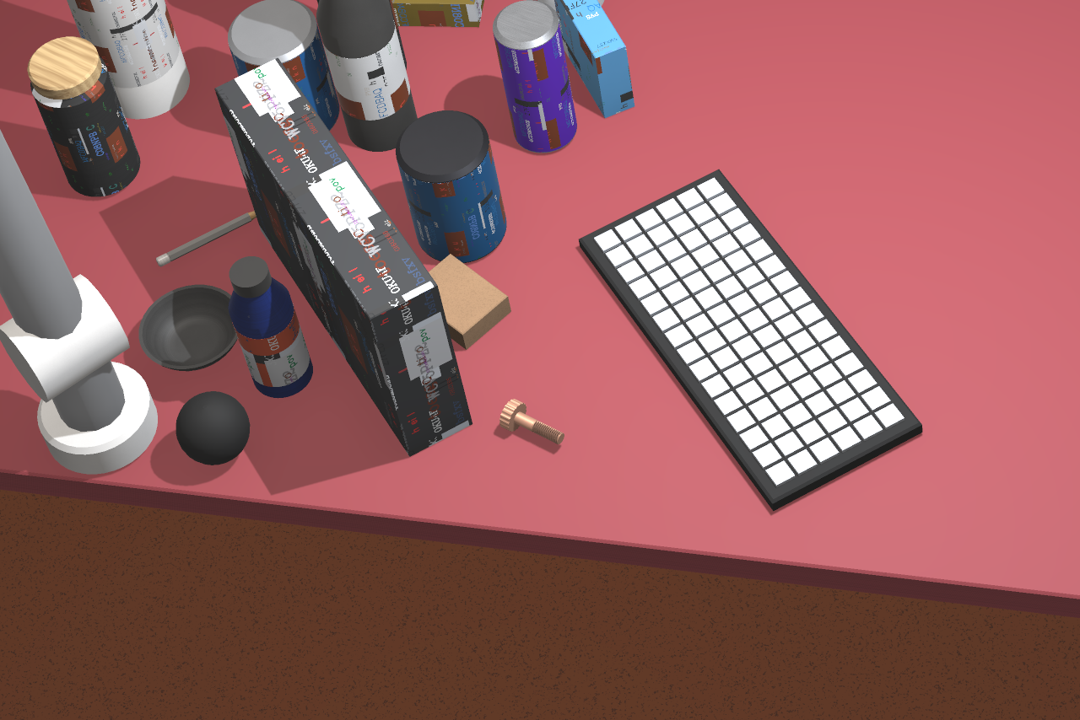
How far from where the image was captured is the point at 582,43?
2290 millimetres

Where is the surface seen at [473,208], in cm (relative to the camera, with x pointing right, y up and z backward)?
(-5.2, 11.9, -220.0)

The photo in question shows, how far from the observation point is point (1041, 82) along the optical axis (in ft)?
7.508

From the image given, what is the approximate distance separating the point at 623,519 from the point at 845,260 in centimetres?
29.1

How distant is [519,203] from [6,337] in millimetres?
445

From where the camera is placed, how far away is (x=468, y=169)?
2.168 metres

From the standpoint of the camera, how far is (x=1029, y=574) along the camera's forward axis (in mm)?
2015

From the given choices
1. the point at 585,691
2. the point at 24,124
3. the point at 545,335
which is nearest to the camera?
the point at 545,335

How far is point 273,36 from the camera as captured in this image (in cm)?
227.6

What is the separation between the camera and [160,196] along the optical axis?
2336 millimetres

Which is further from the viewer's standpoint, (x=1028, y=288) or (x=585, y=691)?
(x=585, y=691)

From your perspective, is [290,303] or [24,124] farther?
[24,124]

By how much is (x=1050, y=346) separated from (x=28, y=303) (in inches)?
30.21

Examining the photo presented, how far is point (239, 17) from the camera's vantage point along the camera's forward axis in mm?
2294

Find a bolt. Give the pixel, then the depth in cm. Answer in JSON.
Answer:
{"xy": [519, 418], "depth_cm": 213.4}

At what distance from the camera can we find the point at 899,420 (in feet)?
6.850

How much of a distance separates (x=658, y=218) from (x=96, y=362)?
0.463 metres

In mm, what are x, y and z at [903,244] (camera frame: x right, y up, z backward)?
(286, 91, -2207)

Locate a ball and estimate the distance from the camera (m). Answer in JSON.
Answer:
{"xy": [213, 427], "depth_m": 2.122}
